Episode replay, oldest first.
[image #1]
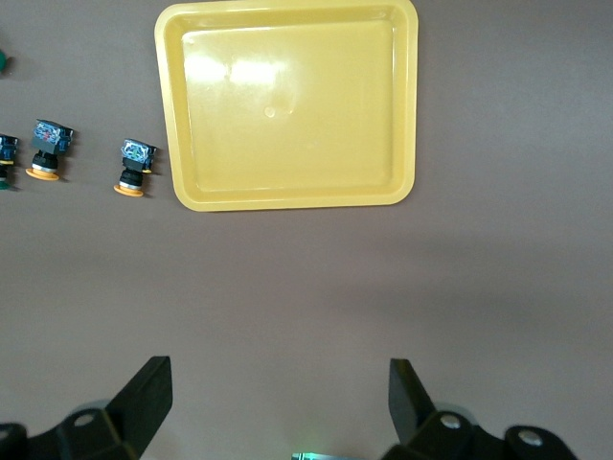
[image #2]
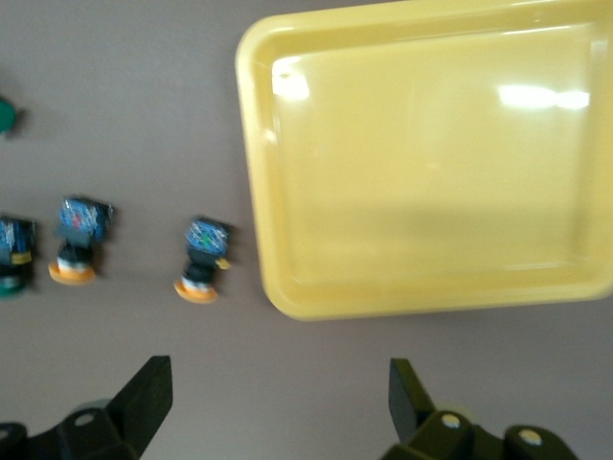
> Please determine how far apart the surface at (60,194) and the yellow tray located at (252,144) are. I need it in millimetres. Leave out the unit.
212
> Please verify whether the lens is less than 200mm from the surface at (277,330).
No.
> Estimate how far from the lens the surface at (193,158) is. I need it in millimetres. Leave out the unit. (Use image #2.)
354
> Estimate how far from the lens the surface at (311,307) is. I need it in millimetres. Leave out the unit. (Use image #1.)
586
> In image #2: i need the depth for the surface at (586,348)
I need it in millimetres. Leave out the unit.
380
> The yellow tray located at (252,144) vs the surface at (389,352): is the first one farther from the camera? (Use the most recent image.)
No.
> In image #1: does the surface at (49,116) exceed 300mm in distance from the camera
Yes.
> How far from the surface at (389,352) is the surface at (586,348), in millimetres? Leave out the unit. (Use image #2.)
203
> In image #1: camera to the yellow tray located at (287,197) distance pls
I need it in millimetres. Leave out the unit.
522
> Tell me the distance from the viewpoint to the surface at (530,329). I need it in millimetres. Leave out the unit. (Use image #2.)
379
